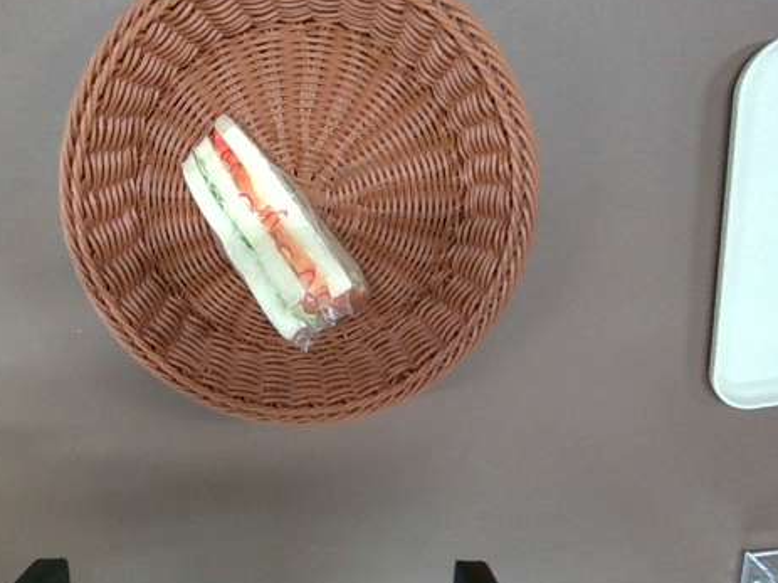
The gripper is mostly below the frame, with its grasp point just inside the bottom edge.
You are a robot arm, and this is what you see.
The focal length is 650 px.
Input: The basket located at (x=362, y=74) sits on which side of the fingers, left or right? Tell me briefly.
Output: Easy: right.
Input: depth of the basket
(Unit: cm) Answer in a sentence.
Output: I'd estimate 41.0cm.
Input: Looking through the gripper camera, what's the vertical distance between the gripper's aim line and the basket in cm? Answer in a sentence.
Output: Offset is 19.0cm up.
